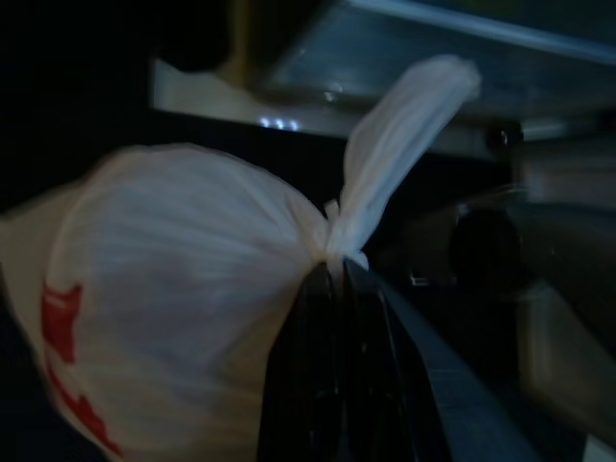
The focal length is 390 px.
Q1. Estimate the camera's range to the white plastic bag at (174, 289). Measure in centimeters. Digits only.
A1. 11.0

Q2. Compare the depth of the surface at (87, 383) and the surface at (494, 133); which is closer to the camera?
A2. surface at (87, 383)

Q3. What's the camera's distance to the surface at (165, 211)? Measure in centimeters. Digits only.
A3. 12.0

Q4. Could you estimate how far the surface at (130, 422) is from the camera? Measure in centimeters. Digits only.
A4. 10.2

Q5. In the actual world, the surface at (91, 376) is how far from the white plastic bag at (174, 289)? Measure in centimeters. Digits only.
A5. 3.1

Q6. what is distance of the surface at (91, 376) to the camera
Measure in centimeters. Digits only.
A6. 10.4

